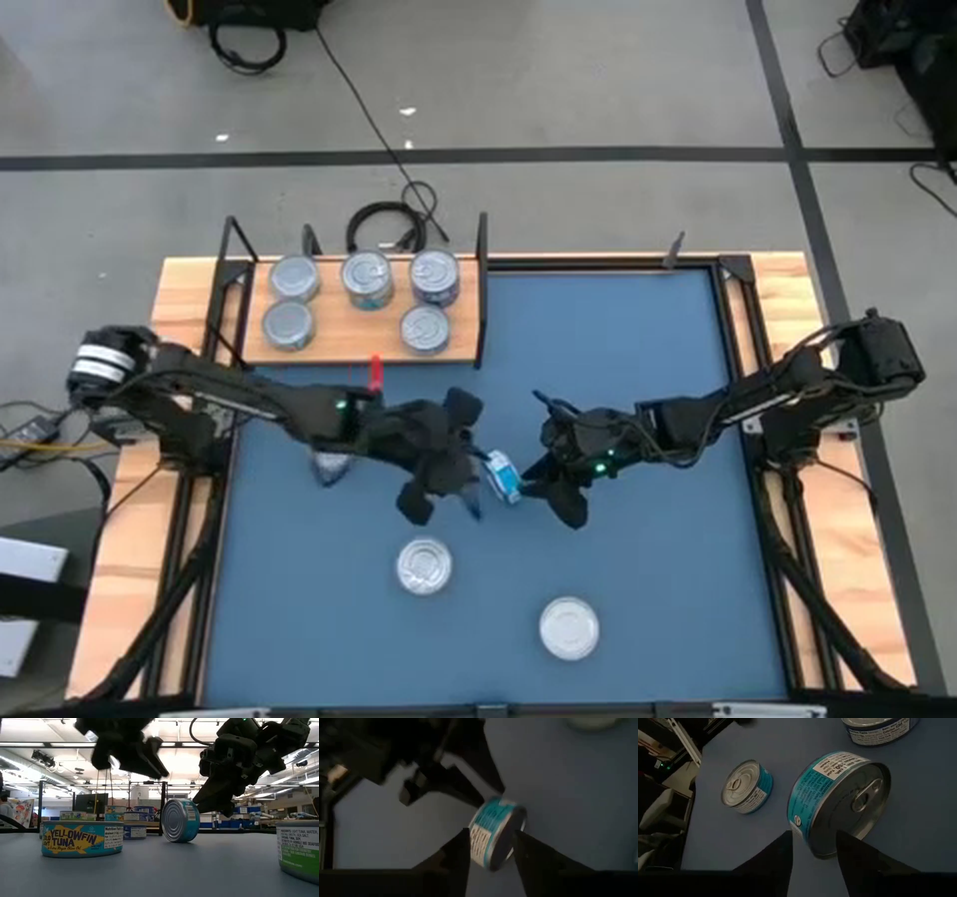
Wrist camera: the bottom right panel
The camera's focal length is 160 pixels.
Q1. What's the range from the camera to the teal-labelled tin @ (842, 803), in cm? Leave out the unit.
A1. 11.0

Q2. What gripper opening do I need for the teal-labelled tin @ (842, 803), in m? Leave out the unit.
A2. 0.071

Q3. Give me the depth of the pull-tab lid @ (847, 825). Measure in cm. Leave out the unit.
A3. 12.8

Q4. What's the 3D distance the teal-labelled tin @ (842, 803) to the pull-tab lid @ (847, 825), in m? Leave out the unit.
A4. 0.027

